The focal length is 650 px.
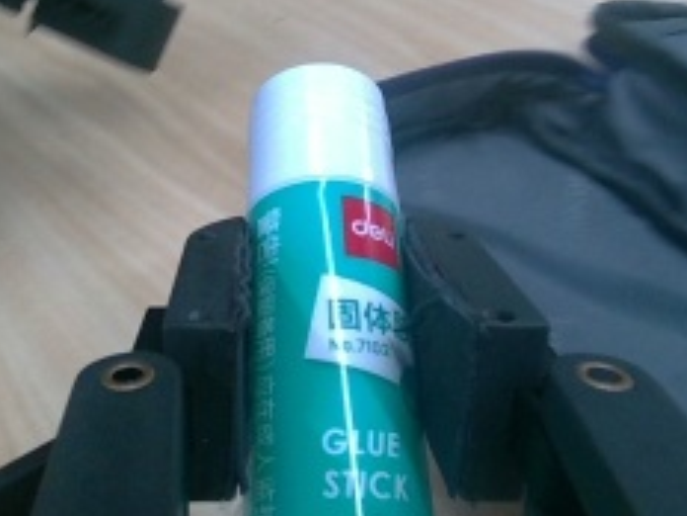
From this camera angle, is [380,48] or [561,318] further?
[380,48]

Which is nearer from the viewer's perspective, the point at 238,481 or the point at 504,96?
the point at 238,481

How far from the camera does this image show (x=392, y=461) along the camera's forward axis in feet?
0.255

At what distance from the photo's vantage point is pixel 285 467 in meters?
0.076

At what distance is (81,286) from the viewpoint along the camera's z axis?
0.686ft

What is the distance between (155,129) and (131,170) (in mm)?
26

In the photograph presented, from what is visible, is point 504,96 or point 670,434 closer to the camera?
point 670,434

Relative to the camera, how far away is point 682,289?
0.203 m

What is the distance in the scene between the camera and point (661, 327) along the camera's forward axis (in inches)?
7.63

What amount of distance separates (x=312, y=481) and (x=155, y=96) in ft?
0.782

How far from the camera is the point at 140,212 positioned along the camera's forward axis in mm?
231

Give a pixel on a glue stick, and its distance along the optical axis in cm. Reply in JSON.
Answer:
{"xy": [336, 309], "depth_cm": 8.6}

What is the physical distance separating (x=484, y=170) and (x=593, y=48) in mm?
68

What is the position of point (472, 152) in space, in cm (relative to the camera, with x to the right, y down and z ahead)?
(4.6, -3.8, 23.7)

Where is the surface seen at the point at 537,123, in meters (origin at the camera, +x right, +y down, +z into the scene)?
(0.070, -0.050, 0.243)

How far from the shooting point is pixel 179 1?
0.331 meters

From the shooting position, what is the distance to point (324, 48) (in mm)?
299
